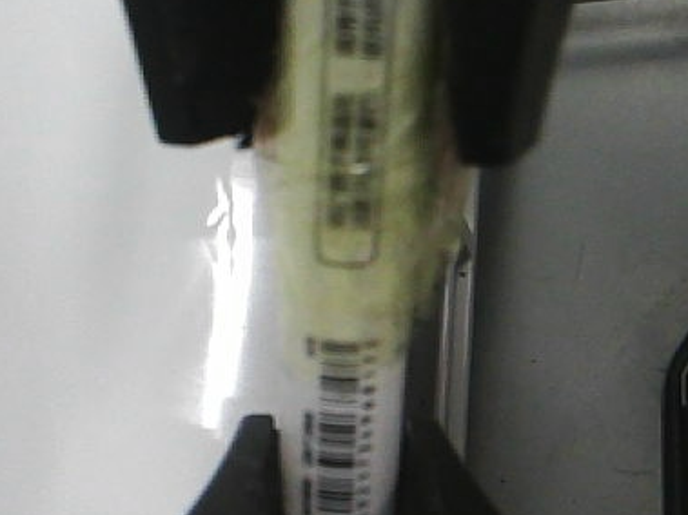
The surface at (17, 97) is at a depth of 0.230 m.
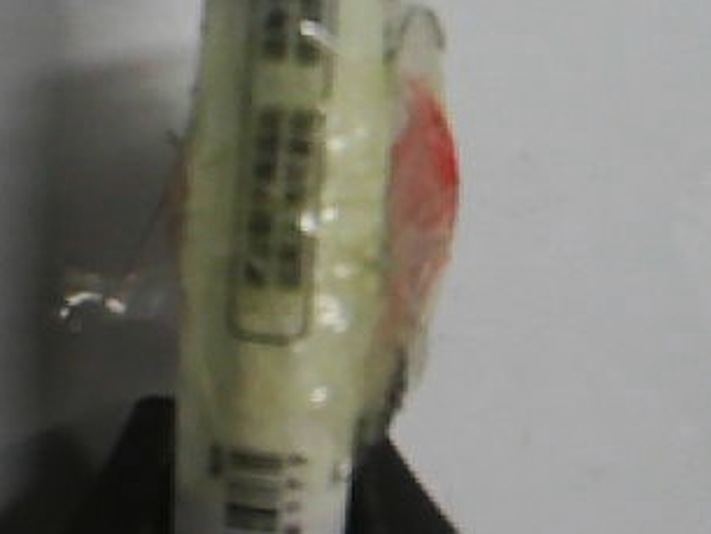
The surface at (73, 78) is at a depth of 0.116 m.
